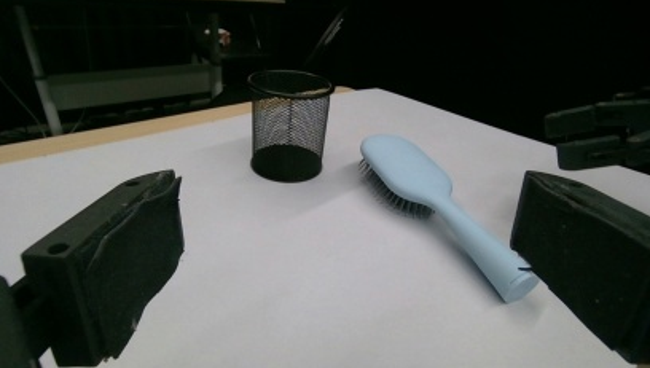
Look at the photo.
**Question:** Give me the range from the camera to the point at 125,222.
**Answer:** 6.8 centimeters

**Question:** Is the point at 241,236 or the point at 198,348 the nearer one?
**Answer:** The point at 198,348

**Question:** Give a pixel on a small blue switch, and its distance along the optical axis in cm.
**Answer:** Not in frame

**Question:** Relative to the hairbrush at 418,179, how far back does the point at 43,72 sit?
**Answer:** 96.4 centimeters

